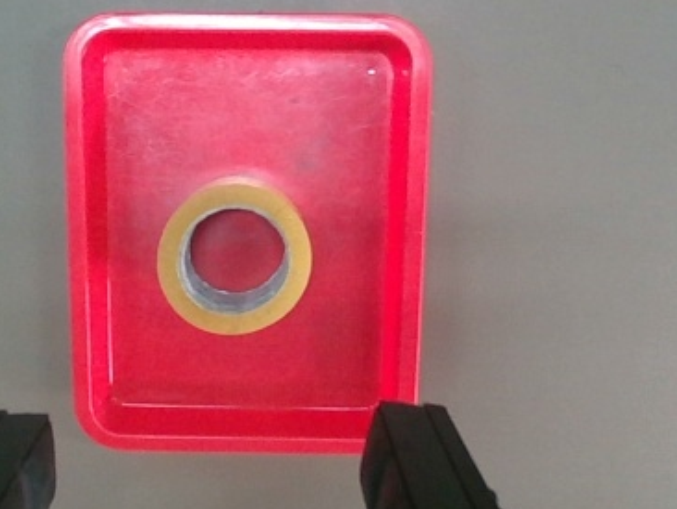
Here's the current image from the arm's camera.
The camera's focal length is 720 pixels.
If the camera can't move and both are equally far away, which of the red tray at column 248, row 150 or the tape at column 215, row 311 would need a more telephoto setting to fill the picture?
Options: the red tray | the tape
the tape
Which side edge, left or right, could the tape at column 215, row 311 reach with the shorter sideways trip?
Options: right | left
left
